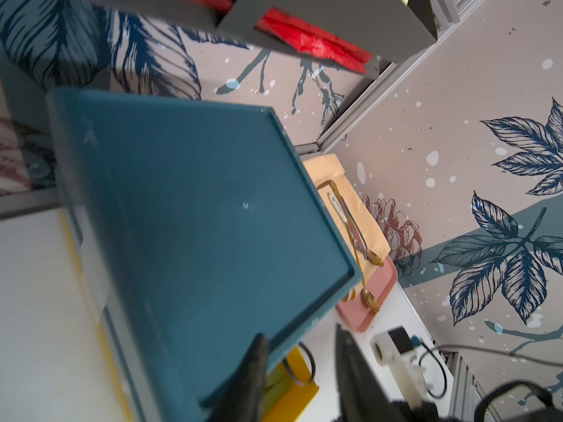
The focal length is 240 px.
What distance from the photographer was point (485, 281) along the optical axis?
58.0cm

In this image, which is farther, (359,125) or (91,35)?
(359,125)

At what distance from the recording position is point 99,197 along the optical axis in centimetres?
14.1

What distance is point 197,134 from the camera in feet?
0.65

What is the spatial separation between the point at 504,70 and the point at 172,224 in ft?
2.21

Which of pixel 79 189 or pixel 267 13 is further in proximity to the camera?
pixel 79 189

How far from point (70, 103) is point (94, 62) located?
15.6 centimetres

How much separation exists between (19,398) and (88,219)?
23.1 centimetres

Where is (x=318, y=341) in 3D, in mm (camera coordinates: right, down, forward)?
(71, 225, 440)

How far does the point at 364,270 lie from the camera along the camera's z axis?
58.5cm

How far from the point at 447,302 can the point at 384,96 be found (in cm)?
58.6

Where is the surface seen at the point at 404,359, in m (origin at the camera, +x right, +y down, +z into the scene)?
(0.154, 0.172, 0.285)

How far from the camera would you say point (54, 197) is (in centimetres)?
34.0

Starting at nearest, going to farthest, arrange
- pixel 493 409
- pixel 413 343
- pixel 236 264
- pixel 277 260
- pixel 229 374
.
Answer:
1. pixel 229 374
2. pixel 236 264
3. pixel 277 260
4. pixel 413 343
5. pixel 493 409

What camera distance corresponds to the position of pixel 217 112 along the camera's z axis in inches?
8.75

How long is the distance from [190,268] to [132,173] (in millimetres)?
66

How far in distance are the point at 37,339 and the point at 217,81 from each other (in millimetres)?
361

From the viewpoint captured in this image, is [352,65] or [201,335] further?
[352,65]

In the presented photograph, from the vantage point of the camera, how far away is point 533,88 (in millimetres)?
428

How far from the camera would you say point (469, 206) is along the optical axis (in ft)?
1.83

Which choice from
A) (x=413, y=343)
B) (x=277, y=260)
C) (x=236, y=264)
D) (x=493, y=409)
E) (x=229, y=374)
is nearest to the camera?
(x=229, y=374)

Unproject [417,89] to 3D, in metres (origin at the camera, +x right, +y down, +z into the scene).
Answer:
(0.345, -0.287, 0.567)

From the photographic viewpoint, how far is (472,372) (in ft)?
2.19
